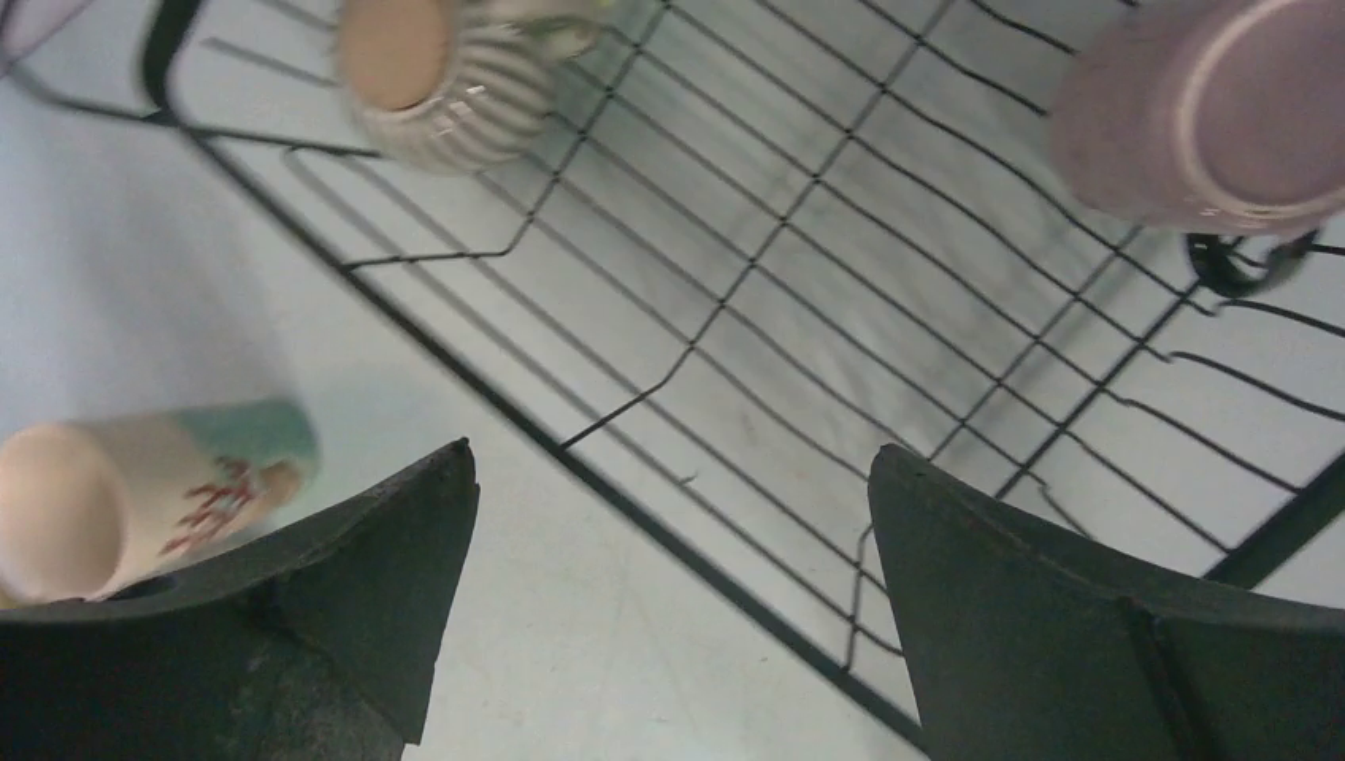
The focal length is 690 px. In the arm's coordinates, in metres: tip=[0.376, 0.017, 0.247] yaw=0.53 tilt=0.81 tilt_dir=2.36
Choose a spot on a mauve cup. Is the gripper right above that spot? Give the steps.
Mauve cup: at (1206, 111)
Going straight down, the gripper lands at: (783, 363)
Gap right in the picture: about 0.145 m
Gap up in the picture: about 0.095 m
Picture right, in the arm's axes = (cos(yaw), sin(yaw)) = (cos(0.53), sin(0.53)) = (0.863, 0.506)
Picture up, in the arm's axes = (-sin(yaw), cos(yaw)) = (-0.506, 0.863)
Move = gap right * picture right + gap up * picture up = 0.145 * (0.863, 0.506) + 0.095 * (-0.506, 0.863) = (0.077, 0.155) m
New position = tip + move = (0.376, 0.017) + (0.077, 0.155) = (0.453, 0.172) m
Distance to move = sqrt(0.077^2 + 0.155^2) = 0.173 m
Lined up (within 0.02 m)? 0.173 >= 0.02, so no
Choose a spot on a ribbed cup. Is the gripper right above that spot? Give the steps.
Ribbed cup: at (436, 87)
Going straight down, the gripper lands at: (783, 363)
Gap right in the picture: about -0.144 m
Gap up in the picture: about 0.127 m
Picture right, in the arm's axes = (cos(yaw), sin(yaw)) = (cos(0.53), sin(0.53)) = (0.863, 0.506)
Picture up, in the arm's axes = (-sin(yaw), cos(yaw)) = (-0.506, 0.863)
Move = gap right * picture right + gap up * picture up = -0.144 * (0.863, 0.506) + 0.127 * (-0.506, 0.863) = (-0.189, 0.037) m
New position = tip + move = (0.376, 0.017) + (-0.189, 0.037) = (0.187, 0.054) m
Distance to move = sqrt((-0.189)^2 + 0.037^2) = 0.193 m
Lined up (within 0.02 m)? 0.193 >= 0.02, so no
